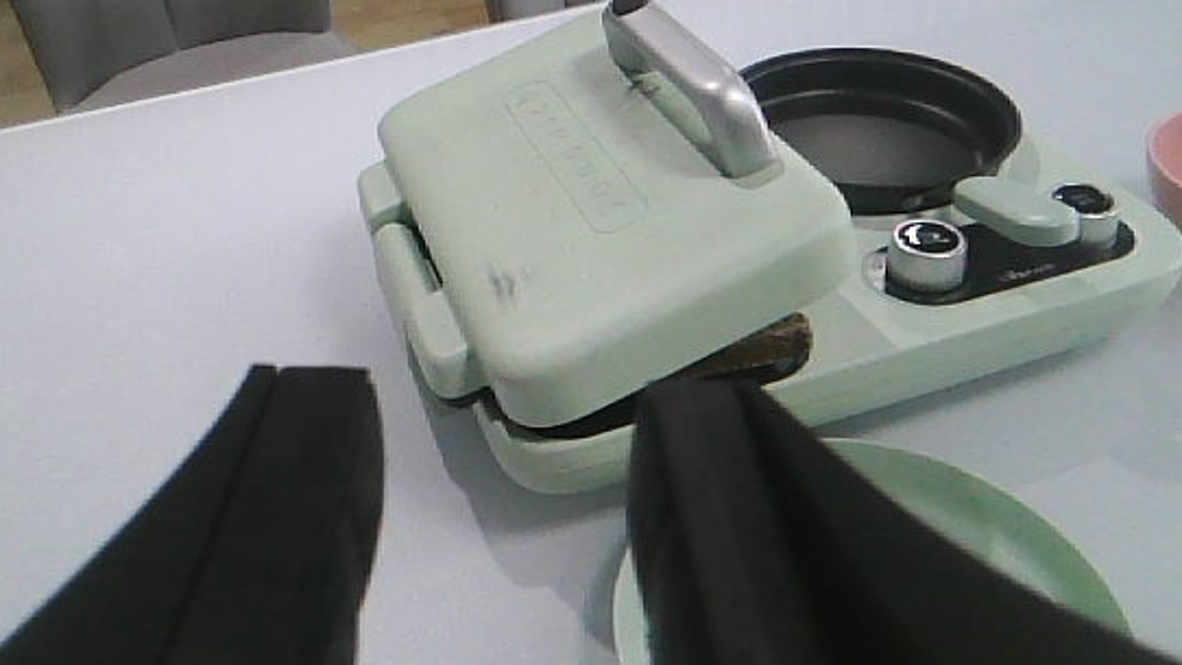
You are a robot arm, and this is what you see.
In the real world, how wide is the sandwich maker located at (607, 212)?
A: 6.6 inches
B: 3.9 inches
C: 11.2 inches
Answer: A: 6.6 inches
The sandwich maker located at (607, 212) and the small black pan located at (897, 125): which of them is farther from the lens?
A: the small black pan
B: the sandwich maker
Answer: A: the small black pan
What's the distance between the sandwich maker located at (607, 212) and the small black pan located at (897, 125)?
A: 42.0 inches
B: 10.0 inches
C: 16.1 inches
D: 26.0 inches
Answer: B: 10.0 inches
